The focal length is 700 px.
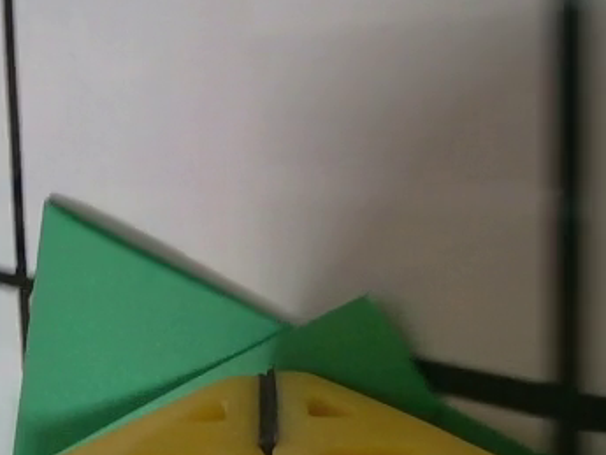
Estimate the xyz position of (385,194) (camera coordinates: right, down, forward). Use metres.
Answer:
(0.010, -0.004, 0.087)

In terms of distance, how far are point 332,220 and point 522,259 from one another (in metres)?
0.02

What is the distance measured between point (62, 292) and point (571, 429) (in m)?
0.09

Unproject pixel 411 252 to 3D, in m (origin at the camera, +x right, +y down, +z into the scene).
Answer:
(0.013, 0.003, 0.086)

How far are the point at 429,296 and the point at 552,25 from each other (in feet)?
0.11

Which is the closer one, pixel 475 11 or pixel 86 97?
pixel 475 11

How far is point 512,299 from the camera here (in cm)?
8.1

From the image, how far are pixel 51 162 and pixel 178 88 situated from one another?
3.5 centimetres

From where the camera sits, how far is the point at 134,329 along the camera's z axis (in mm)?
113

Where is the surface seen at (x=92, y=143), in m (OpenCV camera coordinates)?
(-0.036, -0.014, 0.116)

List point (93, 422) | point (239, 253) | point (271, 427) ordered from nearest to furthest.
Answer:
1. point (271, 427)
2. point (239, 253)
3. point (93, 422)

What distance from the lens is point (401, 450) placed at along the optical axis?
0.242 ft

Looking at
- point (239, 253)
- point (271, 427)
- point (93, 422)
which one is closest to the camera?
point (271, 427)

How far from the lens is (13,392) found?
0.462 ft

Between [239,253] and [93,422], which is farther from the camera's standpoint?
[93,422]

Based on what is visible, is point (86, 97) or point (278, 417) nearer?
point (278, 417)

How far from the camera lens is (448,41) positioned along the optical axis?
7.9 centimetres

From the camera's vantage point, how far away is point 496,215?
0.262ft

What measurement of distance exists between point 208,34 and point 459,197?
1.71 inches

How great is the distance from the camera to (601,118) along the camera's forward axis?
0.236ft

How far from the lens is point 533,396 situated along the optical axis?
0.266 feet

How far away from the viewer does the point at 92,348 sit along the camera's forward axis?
12.0 centimetres
